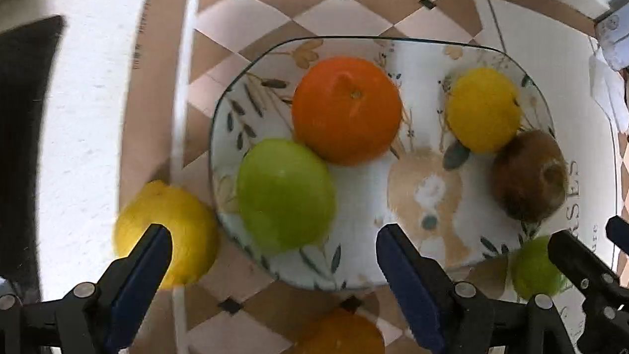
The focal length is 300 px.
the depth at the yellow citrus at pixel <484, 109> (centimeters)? 15.5 centimeters
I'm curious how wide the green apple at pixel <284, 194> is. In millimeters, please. 50 millimeters
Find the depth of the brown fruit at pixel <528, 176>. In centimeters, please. 14.2 centimeters
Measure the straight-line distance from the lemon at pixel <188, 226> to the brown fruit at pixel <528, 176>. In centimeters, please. 20.6 centimeters
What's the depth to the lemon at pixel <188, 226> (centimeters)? 14.7 centimeters
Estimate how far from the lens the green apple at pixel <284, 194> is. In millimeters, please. 145 millimeters
